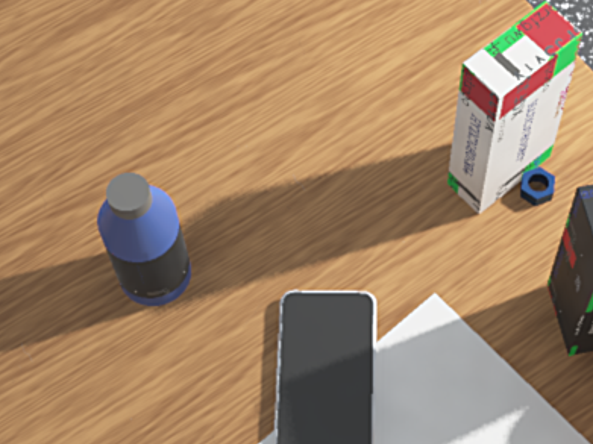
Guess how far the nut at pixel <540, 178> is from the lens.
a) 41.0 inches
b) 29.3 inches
a
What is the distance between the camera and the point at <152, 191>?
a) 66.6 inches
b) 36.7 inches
b
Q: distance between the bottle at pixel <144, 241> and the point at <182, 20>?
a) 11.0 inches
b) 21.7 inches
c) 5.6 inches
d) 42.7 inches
a
